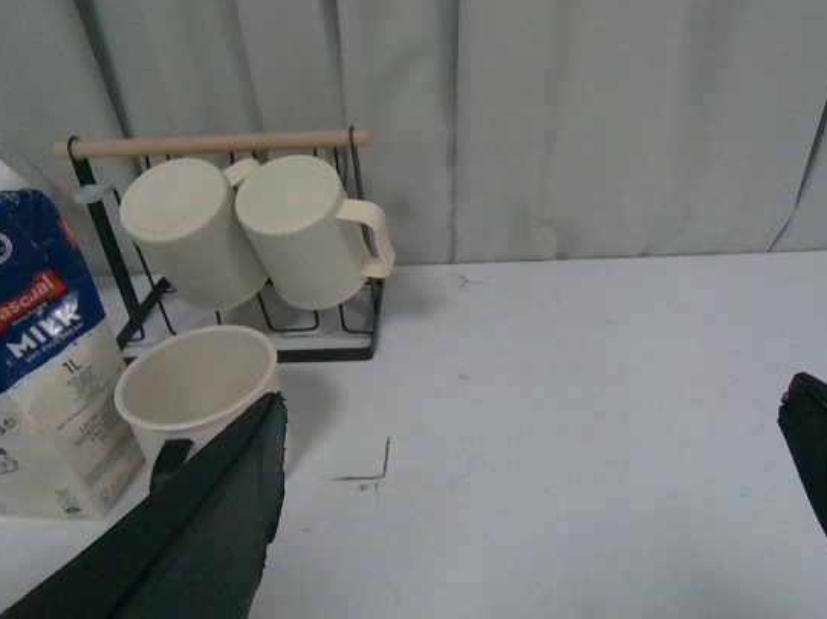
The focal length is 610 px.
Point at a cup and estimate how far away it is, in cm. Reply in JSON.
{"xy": [194, 379], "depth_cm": 41.9}
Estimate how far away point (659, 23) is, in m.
0.487
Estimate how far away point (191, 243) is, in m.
0.412
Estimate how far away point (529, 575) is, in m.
0.344
